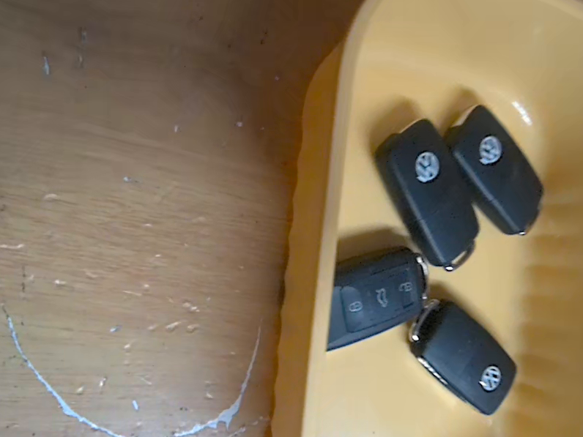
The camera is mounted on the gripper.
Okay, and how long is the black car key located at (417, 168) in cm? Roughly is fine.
7 centimetres

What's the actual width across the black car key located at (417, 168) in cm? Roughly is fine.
4 centimetres

